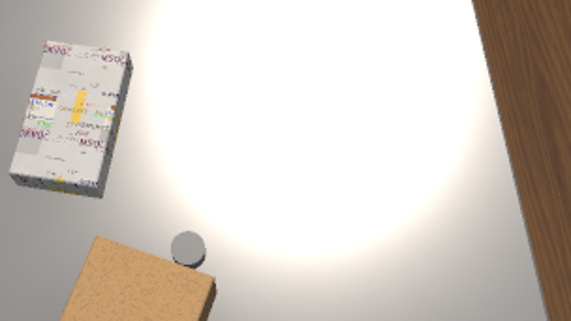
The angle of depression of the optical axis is 69 deg.
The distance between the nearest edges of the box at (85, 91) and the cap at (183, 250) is 2in.
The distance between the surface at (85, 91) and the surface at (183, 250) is 4in.
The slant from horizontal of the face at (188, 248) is 0 deg.
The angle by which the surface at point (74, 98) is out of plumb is 90 deg.
